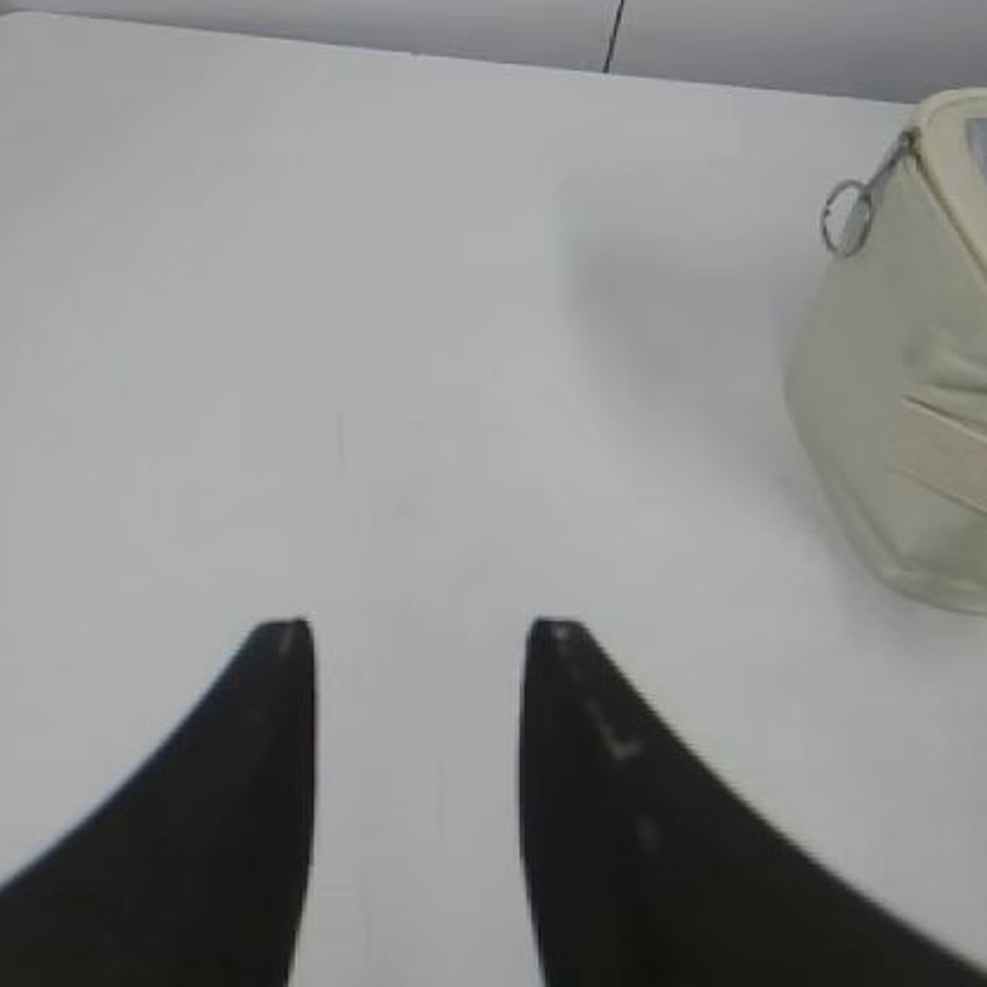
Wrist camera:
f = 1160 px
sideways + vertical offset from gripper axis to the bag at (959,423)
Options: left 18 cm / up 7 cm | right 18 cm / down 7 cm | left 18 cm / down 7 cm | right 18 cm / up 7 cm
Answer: right 18 cm / down 7 cm
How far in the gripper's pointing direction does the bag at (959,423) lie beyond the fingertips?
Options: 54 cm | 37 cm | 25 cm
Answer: 25 cm
